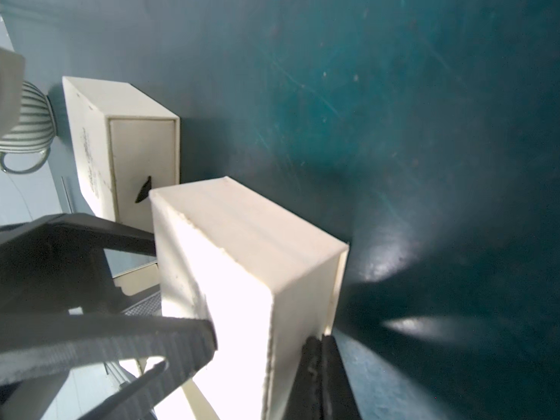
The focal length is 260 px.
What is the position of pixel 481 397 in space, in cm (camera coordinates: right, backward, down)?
(5.8, -6.7, 5.0)

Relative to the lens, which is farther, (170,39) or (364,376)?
(170,39)

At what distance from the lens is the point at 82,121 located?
0.165 meters

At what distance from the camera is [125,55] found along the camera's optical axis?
19.6 cm

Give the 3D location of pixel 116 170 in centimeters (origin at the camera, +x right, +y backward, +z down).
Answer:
(-8.5, -14.6, -1.9)

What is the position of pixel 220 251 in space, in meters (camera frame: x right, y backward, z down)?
(-0.018, -0.083, 0.012)

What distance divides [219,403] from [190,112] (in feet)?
0.434

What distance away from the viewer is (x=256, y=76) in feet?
0.352

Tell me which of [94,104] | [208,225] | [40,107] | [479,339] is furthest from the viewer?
[40,107]

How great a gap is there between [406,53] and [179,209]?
0.090 metres

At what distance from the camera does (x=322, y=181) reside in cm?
9.3

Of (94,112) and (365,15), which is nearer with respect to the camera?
(365,15)

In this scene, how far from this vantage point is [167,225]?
108 millimetres

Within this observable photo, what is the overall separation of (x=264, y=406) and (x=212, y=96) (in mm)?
124

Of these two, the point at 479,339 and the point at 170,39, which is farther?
the point at 170,39

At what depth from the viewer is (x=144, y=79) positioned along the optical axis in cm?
18.2

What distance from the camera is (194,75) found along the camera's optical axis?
5.47 inches

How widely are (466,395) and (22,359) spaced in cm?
12.8

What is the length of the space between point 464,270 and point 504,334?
1.8 centimetres

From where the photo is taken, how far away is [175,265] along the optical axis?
10.9 centimetres

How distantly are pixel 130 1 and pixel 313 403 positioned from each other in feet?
0.741

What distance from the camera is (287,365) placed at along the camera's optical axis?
0.084 m

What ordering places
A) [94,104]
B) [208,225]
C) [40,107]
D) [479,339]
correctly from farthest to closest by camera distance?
1. [40,107]
2. [94,104]
3. [208,225]
4. [479,339]
